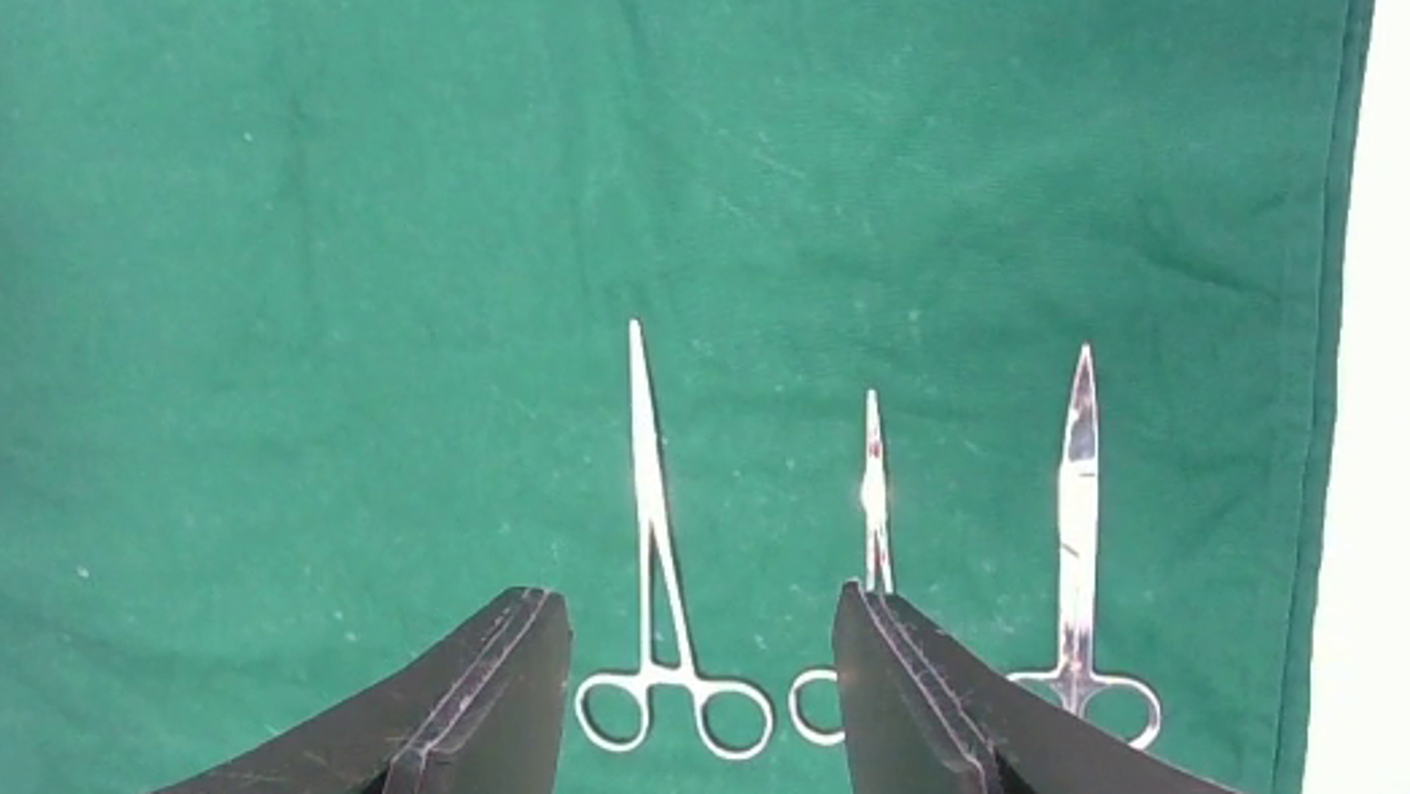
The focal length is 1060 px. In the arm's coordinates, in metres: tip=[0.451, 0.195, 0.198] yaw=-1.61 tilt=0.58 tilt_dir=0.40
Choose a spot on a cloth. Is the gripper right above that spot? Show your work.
Cloth: at (305, 143)
Spot straight below the gripper: (858, 324)
Offset right in the image ≈ -0.181 m
Offset up in the image ≈ 0.049 m
Image right, in the arm's axes = (cos(yaw), sin(yaw)) = (cos(-1.61), sin(-1.61)) = (-0.039, -0.999)
Image up, in the arm's axes = (-sin(yaw), cos(yaw)) = (0.999, -0.039)
Move = offset right × image right + offset up × image up = -0.181 × (-0.039, -0.999) + 0.049 × (0.999, -0.039) = (0.056, 0.179) m
Goal = tip + move = (0.451, 0.195) + (0.056, 0.179) = (0.507, 0.374) m
Length of the move = √(0.056² + 0.179²) = 0.188 m
Lined up (within 0.02 m)? 0.188 ≥ 0.02, so no
